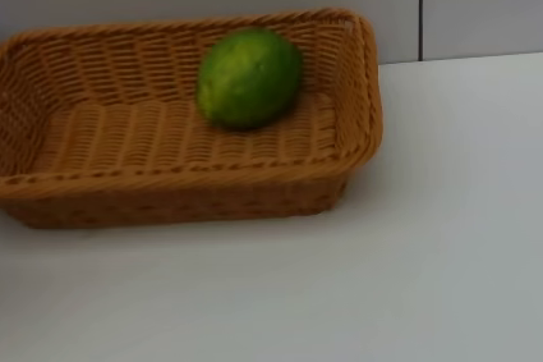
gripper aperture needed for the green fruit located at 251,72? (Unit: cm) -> 8 cm
